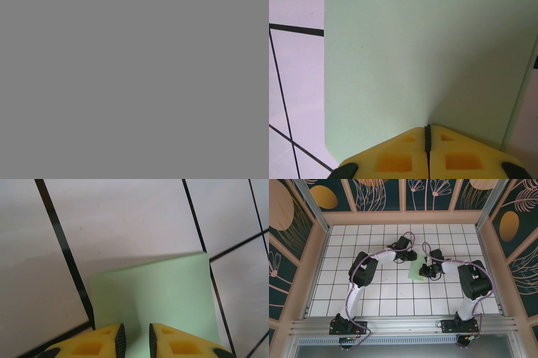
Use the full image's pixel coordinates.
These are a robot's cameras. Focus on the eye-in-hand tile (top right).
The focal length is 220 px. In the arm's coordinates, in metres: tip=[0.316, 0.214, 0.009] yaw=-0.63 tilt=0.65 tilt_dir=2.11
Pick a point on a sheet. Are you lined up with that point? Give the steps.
Sheet: pixel (430, 32)
Spot straight below the gripper: (432, 137)
Error right in the image: about 0.001 m
Error up in the image: about 0.044 m
Image right, in the arm's axes = (cos(yaw), sin(yaw)) = (cos(-0.63), sin(-0.63)) = (0.808, -0.589)
Image up, in the arm's axes = (-sin(yaw), cos(yaw)) = (0.589, 0.808)
Move = error right * image right + error up * image up = 0.001 * (0.808, -0.589) + 0.044 * (0.589, 0.808) = (0.027, 0.035) m
Goal = tip + move = (0.316, 0.214) + (0.027, 0.035) = (0.343, 0.249) m
Distance to move = sqrt(0.027^2 + 0.035^2) = 0.044 m
Lined up (within 0.02 m)? 0.044 >= 0.02, so no
